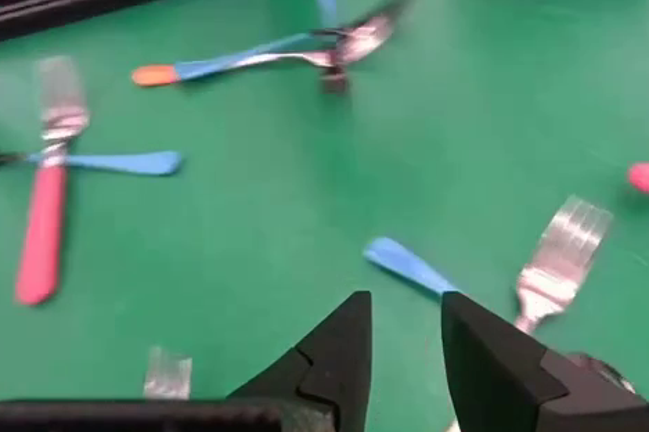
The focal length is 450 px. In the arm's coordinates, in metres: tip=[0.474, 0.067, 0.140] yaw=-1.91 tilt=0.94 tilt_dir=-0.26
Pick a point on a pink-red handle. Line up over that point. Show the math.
Pink-red handle: at (36, 276)
Going straight down, the gripper lands at: (416, 418)
Error right in the picture: about -0.224 m
Error up in the picture: about 0.081 m
Picture right, in the arm's axes = (cos(yaw), sin(yaw)) = (cos(-1.91), sin(-1.91)) = (-0.333, -0.943)
Picture up, in the arm's axes = (-sin(yaw), cos(yaw)) = (0.943, -0.333)
Move = error right * picture right + error up * picture up = -0.224 * (-0.333, -0.943) + 0.081 * (0.943, -0.333) = (0.151, 0.184) m
Target = tip + move = (0.474, 0.067) + (0.151, 0.184) = (0.625, 0.251) m
Length of the move = sqrt(0.151^2 + 0.184^2) = 0.238 m
Lined up to begin with (within 0.02 m)? 0.238 >= 0.02, so no
